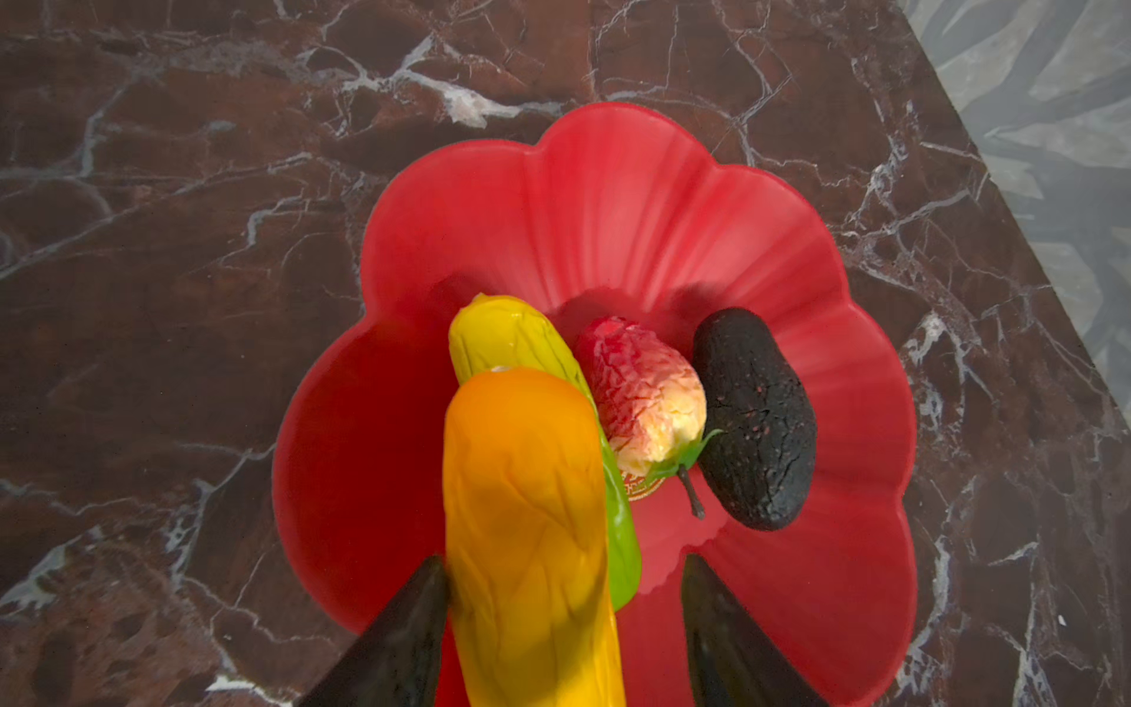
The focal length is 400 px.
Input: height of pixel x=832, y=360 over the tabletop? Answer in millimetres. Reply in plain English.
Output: Pixel x=832, y=360 is 37 mm above the tabletop.
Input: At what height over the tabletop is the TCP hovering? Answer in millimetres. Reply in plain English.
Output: The fingertips are 83 mm off the tabletop.
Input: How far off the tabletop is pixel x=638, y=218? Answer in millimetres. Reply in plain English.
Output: Pixel x=638, y=218 is 25 mm above the tabletop.
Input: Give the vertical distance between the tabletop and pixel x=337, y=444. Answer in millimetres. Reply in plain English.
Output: Relative to the tabletop, the height of pixel x=337, y=444 is 46 mm.
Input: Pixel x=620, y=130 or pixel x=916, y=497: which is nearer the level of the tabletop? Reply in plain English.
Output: Of pixel x=620, y=130 and pixel x=916, y=497, pixel x=916, y=497 is lower.
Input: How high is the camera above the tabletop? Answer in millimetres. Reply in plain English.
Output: The lens's height over the tabletop is 182 mm.
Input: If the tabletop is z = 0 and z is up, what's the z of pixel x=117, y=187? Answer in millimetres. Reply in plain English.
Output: Relative to the tabletop, the height of pixel x=117, y=187 is 0 mm.
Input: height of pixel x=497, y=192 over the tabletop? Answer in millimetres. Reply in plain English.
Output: Pixel x=497, y=192 is 42 mm above the tabletop.
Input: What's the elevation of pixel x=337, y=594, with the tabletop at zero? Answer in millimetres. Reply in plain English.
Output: Relative to the tabletop, the height of pixel x=337, y=594 is 51 mm.
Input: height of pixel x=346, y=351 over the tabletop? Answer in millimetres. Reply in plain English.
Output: Pixel x=346, y=351 is 51 mm above the tabletop.
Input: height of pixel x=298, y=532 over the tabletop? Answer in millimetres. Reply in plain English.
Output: Pixel x=298, y=532 is 51 mm above the tabletop.
